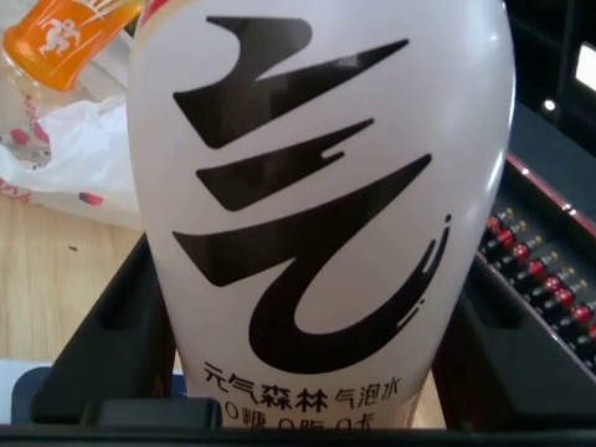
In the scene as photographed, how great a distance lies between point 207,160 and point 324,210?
1.9cm

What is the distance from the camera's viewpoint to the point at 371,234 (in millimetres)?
64

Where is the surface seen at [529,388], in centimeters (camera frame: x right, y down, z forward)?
(3.8, 2.7, 6.9)

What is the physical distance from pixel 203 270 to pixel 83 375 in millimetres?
27

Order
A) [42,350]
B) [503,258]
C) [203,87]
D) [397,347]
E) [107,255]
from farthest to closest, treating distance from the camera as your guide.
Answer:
1. [503,258]
2. [107,255]
3. [42,350]
4. [397,347]
5. [203,87]

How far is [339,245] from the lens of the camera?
2.51 inches

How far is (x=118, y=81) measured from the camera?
0.42 meters

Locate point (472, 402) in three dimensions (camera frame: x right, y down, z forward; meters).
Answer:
(0.032, 0.033, 0.078)

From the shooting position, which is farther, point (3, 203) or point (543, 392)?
point (3, 203)

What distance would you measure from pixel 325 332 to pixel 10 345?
19.6 centimetres

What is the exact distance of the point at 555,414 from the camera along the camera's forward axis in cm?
6.5

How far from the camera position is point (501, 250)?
1.87 metres

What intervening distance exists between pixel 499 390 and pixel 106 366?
0.220 ft

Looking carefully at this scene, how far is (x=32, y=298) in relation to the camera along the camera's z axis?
0.722 feet

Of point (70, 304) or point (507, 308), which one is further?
point (70, 304)

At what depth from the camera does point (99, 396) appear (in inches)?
2.49

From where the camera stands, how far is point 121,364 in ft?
0.23

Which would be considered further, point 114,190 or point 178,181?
point 114,190

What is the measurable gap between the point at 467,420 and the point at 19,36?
0.42m

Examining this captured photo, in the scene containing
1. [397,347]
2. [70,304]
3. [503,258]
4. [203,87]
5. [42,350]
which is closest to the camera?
[203,87]

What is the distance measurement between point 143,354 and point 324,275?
36 millimetres

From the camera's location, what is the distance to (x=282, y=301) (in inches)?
2.68

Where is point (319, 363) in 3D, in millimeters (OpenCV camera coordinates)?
(4, 25, 74)
